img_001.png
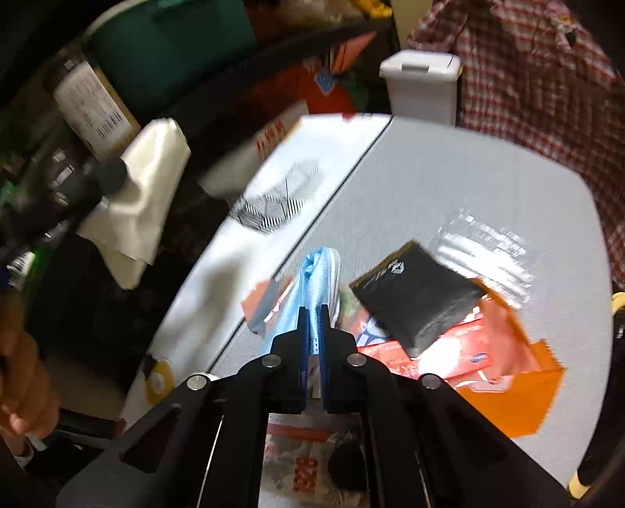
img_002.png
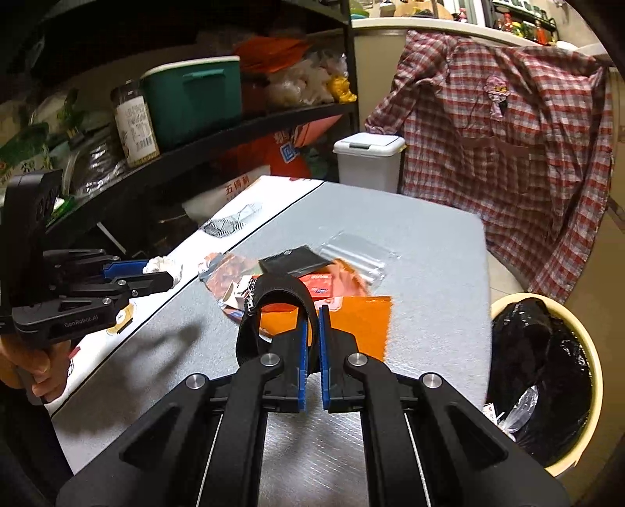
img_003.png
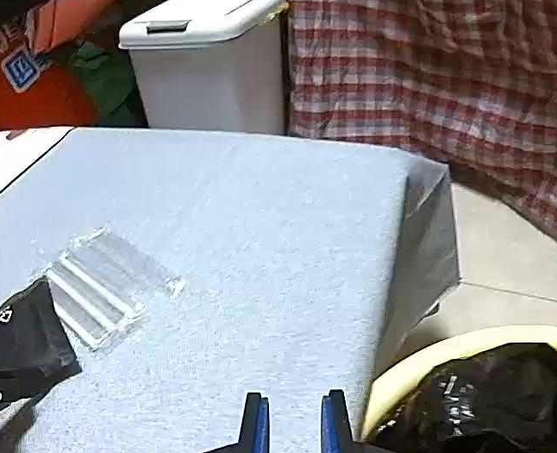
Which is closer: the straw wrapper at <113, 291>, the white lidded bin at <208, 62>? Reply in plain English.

The straw wrapper at <113, 291> and the white lidded bin at <208, 62> differ in depth, and the closer of them is the straw wrapper.

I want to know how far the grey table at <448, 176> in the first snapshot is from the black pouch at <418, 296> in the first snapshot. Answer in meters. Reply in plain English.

In the real scene, the grey table at <448, 176> in the first snapshot and the black pouch at <418, 296> in the first snapshot are separated by 0.163 m, point to point.

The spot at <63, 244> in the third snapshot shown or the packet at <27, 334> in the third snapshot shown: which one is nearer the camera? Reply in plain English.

Of the spot at <63, 244> in the third snapshot shown and the packet at <27, 334> in the third snapshot shown, the camera is closer to the packet at <27, 334> in the third snapshot shown.

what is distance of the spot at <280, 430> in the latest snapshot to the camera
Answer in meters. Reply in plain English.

From the lens, the spot at <280, 430> in the latest snapshot is about 0.245 m away.

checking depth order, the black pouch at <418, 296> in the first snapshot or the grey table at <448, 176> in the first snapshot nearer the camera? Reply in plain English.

The nearer to the camera, of the black pouch at <418, 296> in the first snapshot and the grey table at <448, 176> in the first snapshot, is the black pouch.

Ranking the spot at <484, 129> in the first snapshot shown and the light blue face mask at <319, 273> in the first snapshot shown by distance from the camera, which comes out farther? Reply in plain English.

Measured from the camera, the farther of the spot at <484, 129> in the first snapshot shown and the light blue face mask at <319, 273> in the first snapshot shown is the spot at <484, 129> in the first snapshot shown.

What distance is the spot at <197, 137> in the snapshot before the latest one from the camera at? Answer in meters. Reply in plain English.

The spot at <197, 137> in the snapshot before the latest one is at a depth of 0.384 m.

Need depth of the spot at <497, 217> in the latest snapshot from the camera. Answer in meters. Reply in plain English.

Relative to the camera, the spot at <497, 217> in the latest snapshot sits at a depth of 0.846 m.

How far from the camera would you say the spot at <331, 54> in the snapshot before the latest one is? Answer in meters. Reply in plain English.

The range from the camera to the spot at <331, 54> in the snapshot before the latest one is 0.683 m.

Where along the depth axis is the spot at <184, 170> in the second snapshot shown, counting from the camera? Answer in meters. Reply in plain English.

The depth of the spot at <184, 170> in the second snapshot shown is 0.353 m.

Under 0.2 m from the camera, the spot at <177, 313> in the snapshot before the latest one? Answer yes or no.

No.

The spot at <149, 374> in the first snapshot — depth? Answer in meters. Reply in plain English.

The camera is separated from the spot at <149, 374> in the first snapshot by 0.202 m.

